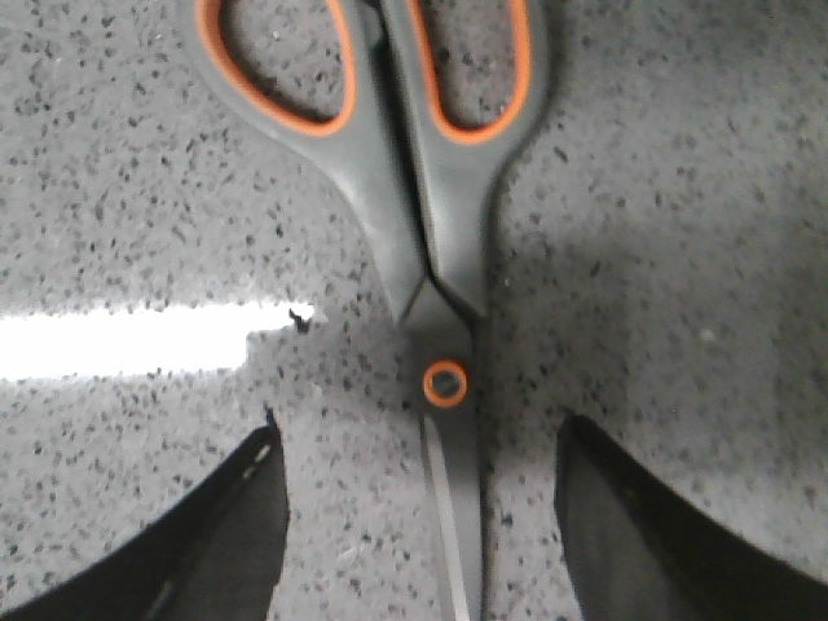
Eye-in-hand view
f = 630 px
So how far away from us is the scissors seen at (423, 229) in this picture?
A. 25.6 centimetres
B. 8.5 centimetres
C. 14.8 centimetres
C. 14.8 centimetres

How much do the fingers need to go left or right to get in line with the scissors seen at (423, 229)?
Right by 0.1 centimetres

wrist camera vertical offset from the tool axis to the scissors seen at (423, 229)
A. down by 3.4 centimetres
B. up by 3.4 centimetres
B. up by 3.4 centimetres

